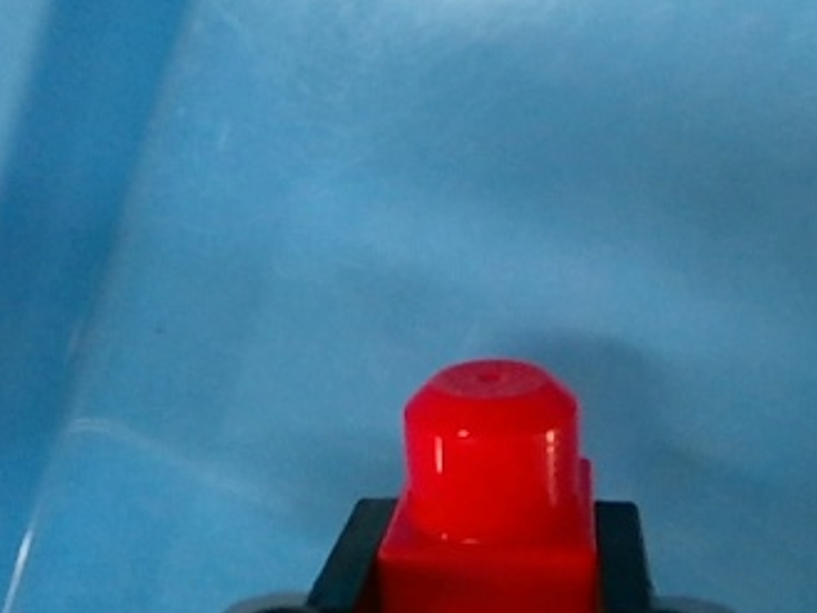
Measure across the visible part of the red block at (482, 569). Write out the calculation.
Physical span ~ 3.1 cm
Edges: (378, 573), (596, 566)
Span in pixels = sqrt((596 - 378)**2 + (573 - 566)**2) = 218 px
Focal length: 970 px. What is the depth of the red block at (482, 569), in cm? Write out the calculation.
Depth = focal length * physical span / span in pixels = 970 * 3.1 / 218 = 13.8 cm
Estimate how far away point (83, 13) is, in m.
0.16
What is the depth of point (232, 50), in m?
0.18
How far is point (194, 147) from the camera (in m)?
0.18
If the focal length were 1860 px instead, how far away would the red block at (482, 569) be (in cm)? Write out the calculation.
Depth = focal length * physical span / span in pixels = 1860 * 3.1 / 218 = 26.4 cm
